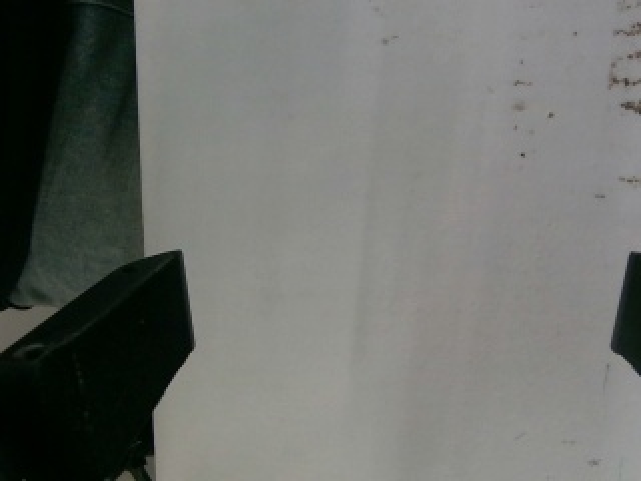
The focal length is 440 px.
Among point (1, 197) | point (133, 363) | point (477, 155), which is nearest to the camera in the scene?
point (133, 363)

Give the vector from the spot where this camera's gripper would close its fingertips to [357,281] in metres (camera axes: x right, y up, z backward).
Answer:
(0.000, -0.014, -0.103)

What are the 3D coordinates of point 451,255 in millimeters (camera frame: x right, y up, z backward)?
(63, -7, -205)

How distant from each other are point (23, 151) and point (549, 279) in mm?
341

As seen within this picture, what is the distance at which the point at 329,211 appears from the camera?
21.1 centimetres

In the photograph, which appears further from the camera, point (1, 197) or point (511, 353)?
point (1, 197)

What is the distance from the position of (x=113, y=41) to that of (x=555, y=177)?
0.31 meters

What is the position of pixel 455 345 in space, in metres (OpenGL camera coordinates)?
(0.067, -0.052, -0.211)

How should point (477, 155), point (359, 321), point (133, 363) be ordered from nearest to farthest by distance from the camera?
1. point (133, 363)
2. point (477, 155)
3. point (359, 321)

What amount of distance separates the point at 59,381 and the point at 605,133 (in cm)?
21.7

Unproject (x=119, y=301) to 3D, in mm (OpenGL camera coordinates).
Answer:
(-32, -10, -73)

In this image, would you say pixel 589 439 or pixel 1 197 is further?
pixel 1 197

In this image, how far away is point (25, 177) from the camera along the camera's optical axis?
319 mm

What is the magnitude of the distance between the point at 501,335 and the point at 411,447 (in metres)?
0.08

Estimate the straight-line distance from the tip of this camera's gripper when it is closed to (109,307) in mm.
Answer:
66

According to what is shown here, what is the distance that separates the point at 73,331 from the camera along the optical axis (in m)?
0.06

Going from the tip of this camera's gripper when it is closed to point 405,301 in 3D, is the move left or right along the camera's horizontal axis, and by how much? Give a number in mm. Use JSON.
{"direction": "right", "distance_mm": 23}

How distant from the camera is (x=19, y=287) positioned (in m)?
0.36

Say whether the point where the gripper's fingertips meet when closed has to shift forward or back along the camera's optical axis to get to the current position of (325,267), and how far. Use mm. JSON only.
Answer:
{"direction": "forward", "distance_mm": 105}

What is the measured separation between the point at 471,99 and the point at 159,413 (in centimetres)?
22.6

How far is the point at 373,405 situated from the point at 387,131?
0.453 ft

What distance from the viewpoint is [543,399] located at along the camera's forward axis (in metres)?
0.21

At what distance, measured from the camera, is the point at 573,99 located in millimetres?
186

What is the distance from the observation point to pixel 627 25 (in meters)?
0.18

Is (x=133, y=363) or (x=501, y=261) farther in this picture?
(x=501, y=261)

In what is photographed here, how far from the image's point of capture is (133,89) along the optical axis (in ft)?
1.09

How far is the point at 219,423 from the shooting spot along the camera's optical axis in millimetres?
237
